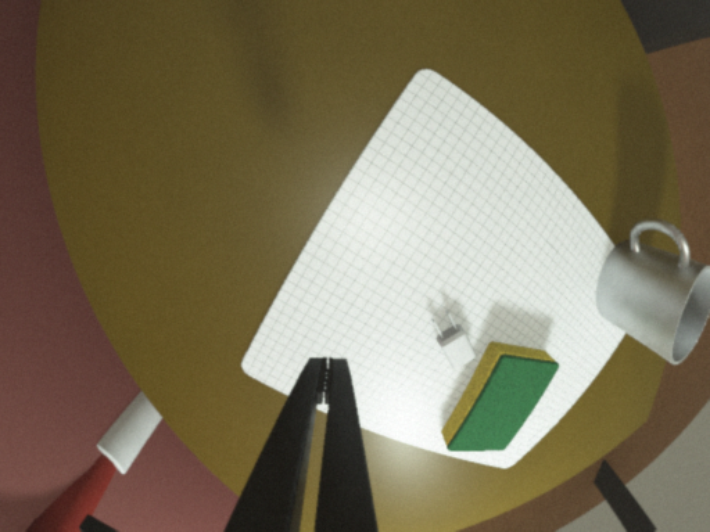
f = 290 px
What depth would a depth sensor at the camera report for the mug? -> 14.9 cm
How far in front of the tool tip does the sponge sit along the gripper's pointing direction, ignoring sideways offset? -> 6.0 cm
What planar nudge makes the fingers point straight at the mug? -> 26.1 cm right and 2.2 cm up
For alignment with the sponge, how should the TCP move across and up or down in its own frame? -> 13.9 cm right and 8.3 cm down
